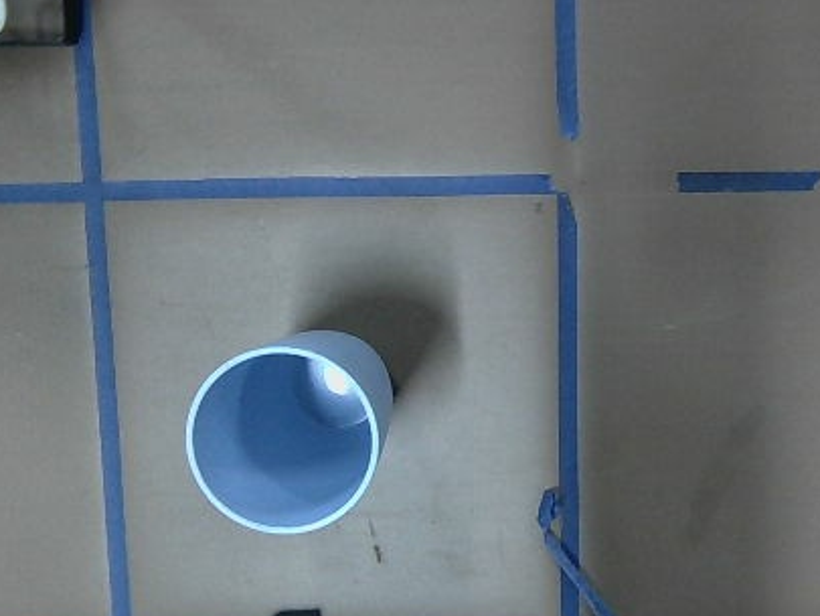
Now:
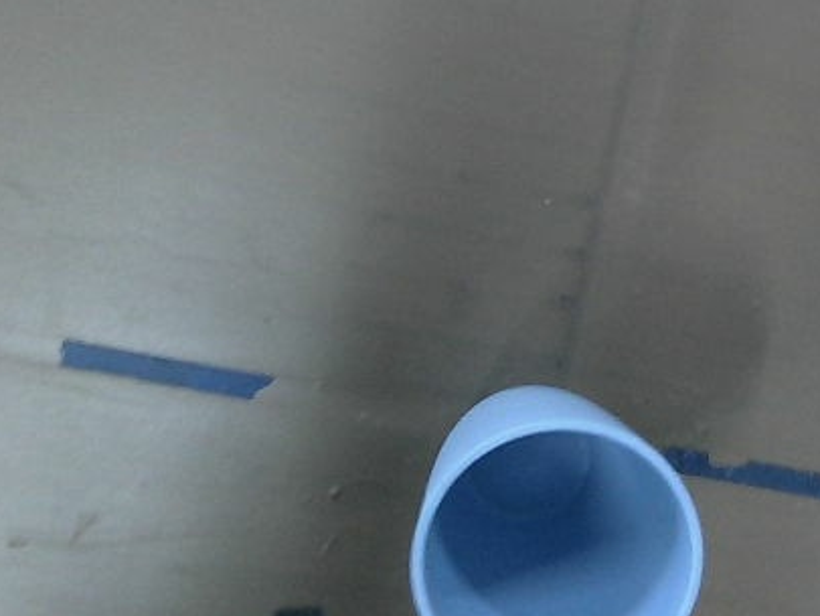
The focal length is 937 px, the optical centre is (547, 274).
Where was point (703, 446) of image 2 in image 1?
out of view
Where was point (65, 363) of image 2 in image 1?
[682, 190]
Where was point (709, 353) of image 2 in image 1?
out of view
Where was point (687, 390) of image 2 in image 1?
out of view
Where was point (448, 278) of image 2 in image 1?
out of view
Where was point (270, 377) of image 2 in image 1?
out of view
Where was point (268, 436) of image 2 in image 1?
out of view
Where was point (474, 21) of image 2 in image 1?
out of view
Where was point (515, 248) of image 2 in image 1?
out of view
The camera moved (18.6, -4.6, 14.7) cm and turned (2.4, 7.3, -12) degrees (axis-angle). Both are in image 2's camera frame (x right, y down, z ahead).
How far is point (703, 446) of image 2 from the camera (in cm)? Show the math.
Match in image 1: out of view, so can't triangulate
Depth by eye ≈ 36.3 cm
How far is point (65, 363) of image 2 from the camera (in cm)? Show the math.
Match in image 1: (682, 190)
Lens distortion: small
Corrected for the turn = (682, 190) rotated by (-2.4, -7.3, 12) degrees = (573, 247)
Shift in x = 573 - 65 = 508 px
Pixels from centre = 573 - 547 = 26 px
Depth = (focal length · move right - pixels from centre · move ahead) / shift = (937 · 18.6 - 26 · 14.7) / 508 = (17428.2 - 382.2) / 508 = 17046 / 508 = 33.6 cm
